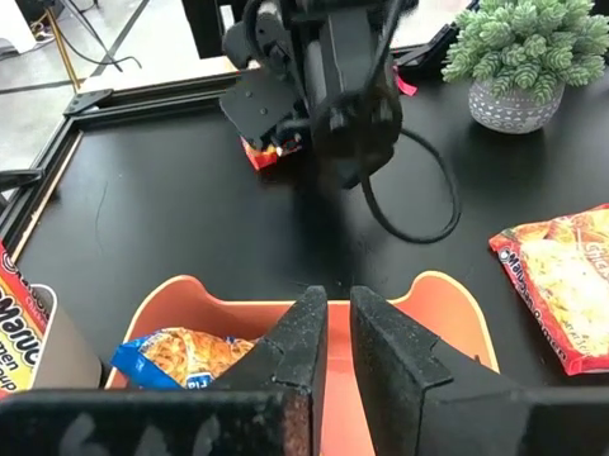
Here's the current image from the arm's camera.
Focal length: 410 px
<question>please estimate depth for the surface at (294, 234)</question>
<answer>about 392 mm</answer>
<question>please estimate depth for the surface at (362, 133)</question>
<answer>about 270 mm</answer>
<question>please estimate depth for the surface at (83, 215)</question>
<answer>about 450 mm</answer>
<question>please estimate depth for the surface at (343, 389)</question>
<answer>about 278 mm</answer>
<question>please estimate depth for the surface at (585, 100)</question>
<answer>about 486 mm</answer>
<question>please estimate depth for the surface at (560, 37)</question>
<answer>about 375 mm</answer>
